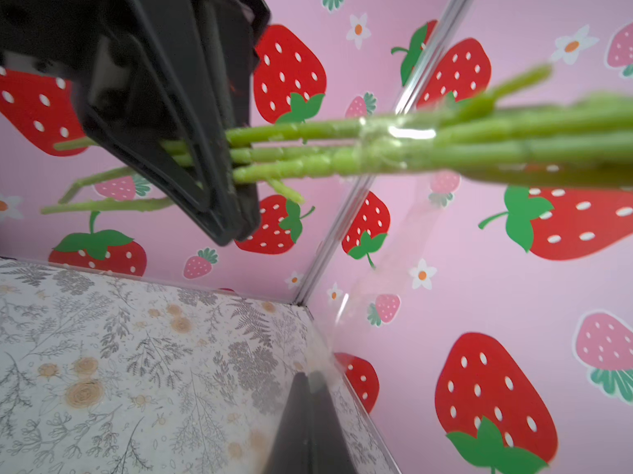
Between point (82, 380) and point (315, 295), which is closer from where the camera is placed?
point (82, 380)

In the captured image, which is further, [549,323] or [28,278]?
[28,278]

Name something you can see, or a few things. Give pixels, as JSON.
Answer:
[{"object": "stems", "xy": [347, 158]}]

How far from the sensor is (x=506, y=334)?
1.492ft

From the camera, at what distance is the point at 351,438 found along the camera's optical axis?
50.5cm

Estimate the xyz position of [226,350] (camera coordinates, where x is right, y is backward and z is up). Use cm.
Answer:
(-17.4, -53.2, -20.4)

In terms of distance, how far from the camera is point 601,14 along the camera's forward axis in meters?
0.458

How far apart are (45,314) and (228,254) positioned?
1.172 ft

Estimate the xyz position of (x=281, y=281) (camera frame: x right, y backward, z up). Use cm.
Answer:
(-10.6, -82.8, -12.4)

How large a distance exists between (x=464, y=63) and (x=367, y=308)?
0.575 metres

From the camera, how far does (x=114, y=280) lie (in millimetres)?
534

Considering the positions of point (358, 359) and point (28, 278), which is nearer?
point (28, 278)

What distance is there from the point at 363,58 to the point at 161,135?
65.7 centimetres

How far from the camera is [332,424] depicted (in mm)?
71

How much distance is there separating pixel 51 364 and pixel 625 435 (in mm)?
721

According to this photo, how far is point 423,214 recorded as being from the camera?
62.6cm

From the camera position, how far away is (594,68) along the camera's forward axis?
448 millimetres

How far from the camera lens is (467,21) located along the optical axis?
2.152 feet
